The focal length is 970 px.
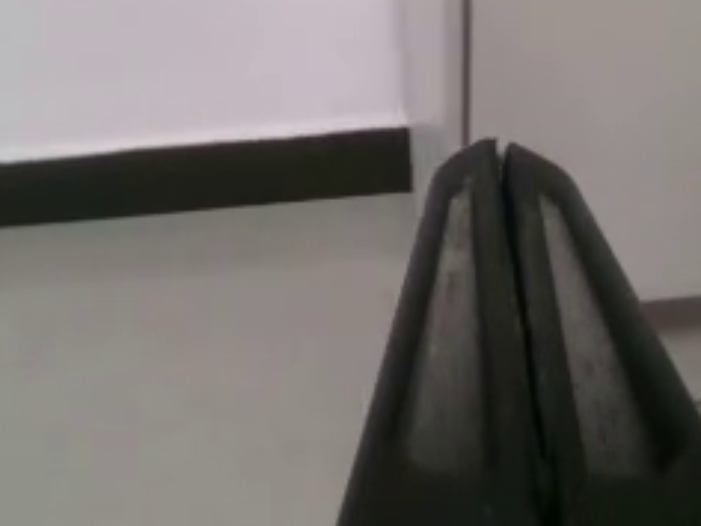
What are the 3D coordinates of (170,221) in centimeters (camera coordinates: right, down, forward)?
(-17.0, -4.0, 92.3)

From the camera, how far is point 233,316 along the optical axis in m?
0.850

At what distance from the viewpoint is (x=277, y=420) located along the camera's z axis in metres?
0.784

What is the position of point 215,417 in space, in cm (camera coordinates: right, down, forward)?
(-10.9, 12.2, 78.9)

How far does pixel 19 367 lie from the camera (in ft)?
2.716

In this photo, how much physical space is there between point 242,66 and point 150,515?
14.69 inches

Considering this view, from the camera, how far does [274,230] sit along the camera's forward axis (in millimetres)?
909

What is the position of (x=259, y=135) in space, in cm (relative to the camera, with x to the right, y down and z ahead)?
(-8.4, -11.7, 88.3)

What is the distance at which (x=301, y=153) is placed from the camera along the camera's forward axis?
2.922ft

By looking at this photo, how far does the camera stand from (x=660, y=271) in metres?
0.643

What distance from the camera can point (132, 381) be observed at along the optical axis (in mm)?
813

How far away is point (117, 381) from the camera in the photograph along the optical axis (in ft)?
2.671

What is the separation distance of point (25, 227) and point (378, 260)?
333 millimetres

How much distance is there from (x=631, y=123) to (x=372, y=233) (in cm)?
38.8

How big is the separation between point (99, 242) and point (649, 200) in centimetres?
52.6

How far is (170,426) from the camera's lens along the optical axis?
0.785 m
